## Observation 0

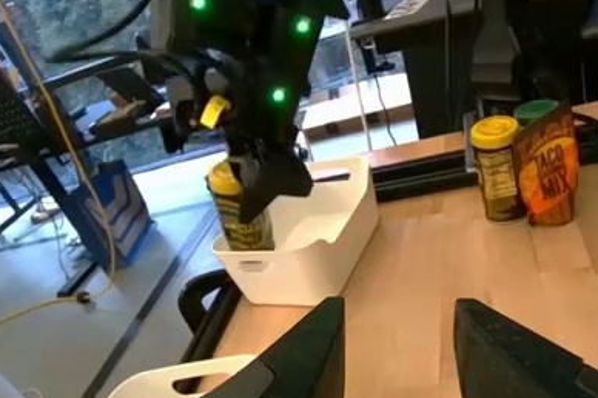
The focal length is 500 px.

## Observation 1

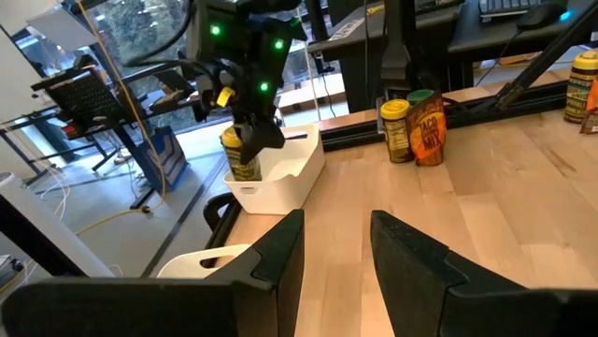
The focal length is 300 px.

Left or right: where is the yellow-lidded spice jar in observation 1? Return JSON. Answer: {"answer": "right"}
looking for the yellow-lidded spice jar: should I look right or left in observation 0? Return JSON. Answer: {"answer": "right"}
